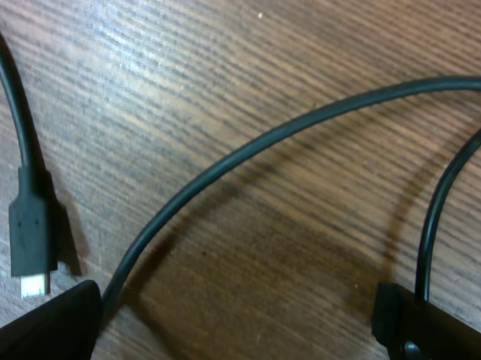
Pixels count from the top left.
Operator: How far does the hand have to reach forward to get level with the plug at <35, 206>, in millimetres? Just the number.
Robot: 15
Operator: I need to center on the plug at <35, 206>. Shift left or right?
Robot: left
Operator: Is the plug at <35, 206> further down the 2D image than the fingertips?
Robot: no
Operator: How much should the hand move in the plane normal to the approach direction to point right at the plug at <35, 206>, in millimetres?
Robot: 64 to the left, then 22 up
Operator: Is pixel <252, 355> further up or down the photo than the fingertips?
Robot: down
